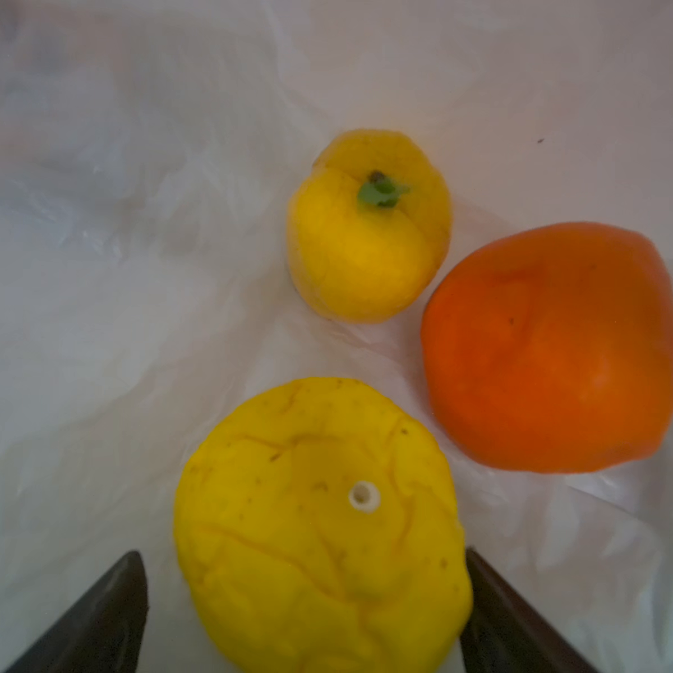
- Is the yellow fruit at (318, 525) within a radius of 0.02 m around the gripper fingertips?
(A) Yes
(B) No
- (B) No
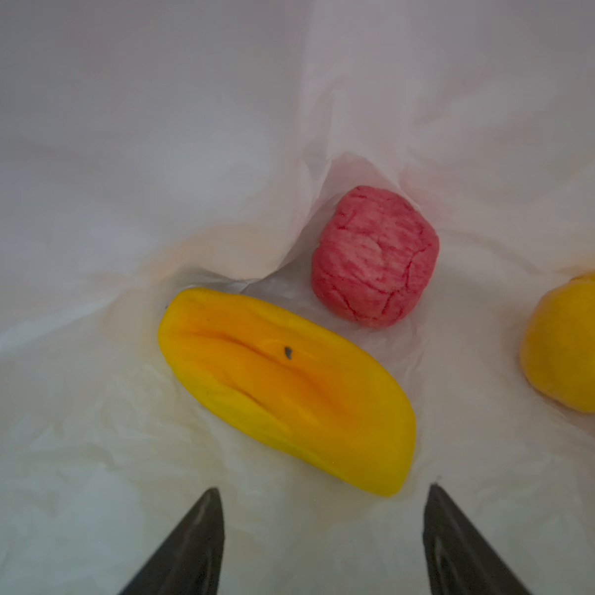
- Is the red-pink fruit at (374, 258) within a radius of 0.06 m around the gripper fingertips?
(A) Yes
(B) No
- (B) No
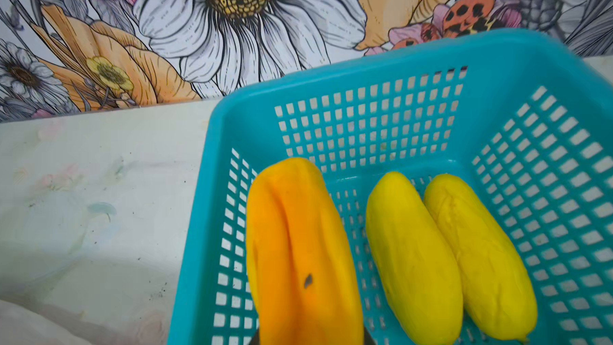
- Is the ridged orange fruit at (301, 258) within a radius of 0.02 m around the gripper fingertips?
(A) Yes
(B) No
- (B) No
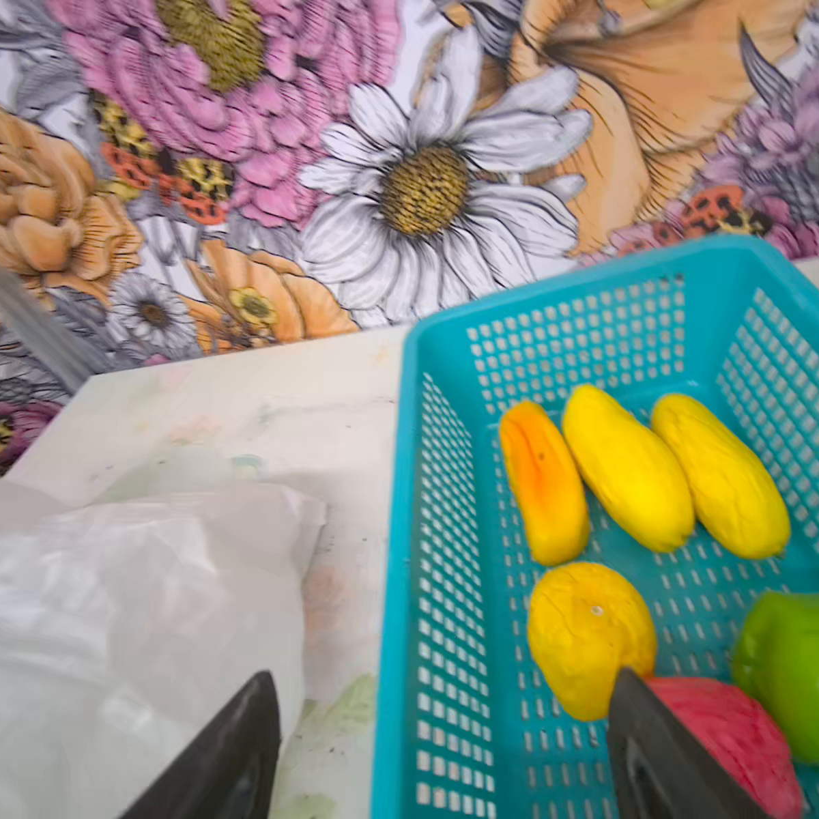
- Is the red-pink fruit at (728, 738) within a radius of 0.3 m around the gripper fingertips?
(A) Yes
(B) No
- (A) Yes
